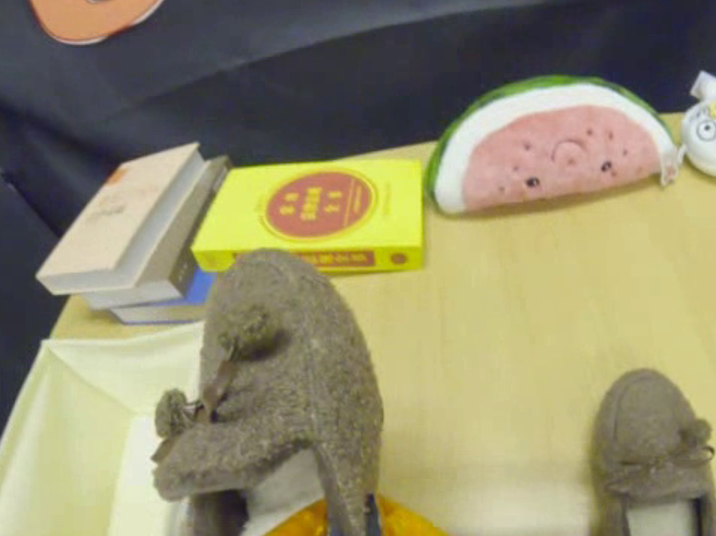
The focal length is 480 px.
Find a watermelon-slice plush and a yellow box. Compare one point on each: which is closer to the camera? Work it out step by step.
Watermelon-slice plush: at (557, 138), depth ~ 48.8 cm
Yellow box: at (337, 213), depth ~ 54.8 cm
Depths: 48.8 < 54.8
Answer: watermelon-slice plush
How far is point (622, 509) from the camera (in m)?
0.24
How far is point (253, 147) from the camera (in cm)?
84.6
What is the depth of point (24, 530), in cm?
26.0
